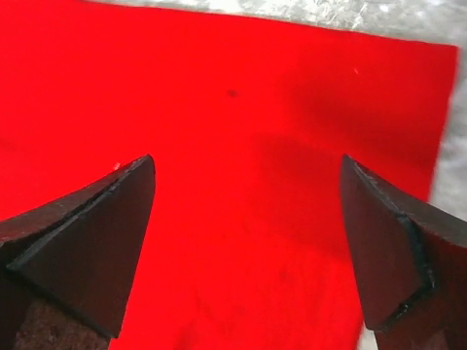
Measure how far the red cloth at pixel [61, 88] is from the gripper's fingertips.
about 160mm
